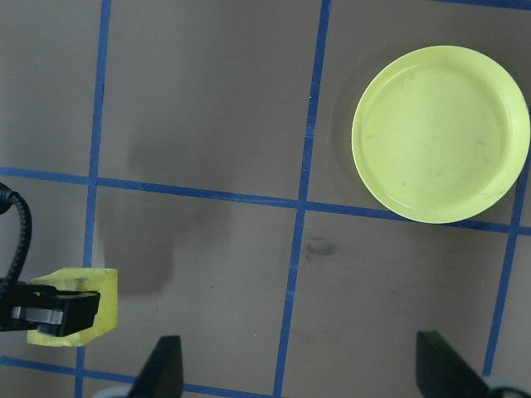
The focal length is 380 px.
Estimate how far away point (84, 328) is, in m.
0.326
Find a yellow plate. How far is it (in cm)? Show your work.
Pixel: (441, 124)
Opposite edges: (440, 46), (440, 222)
Span in the image = 222 - 46 = 176 px
Real span ~ 18.5 cm
Depth = focal length * real span / span in the image = 380 * 18.5 / 176 = 39.9 cm
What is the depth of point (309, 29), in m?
0.415
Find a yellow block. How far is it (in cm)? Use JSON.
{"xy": [81, 279], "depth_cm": 34.3}
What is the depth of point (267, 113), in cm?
42.7
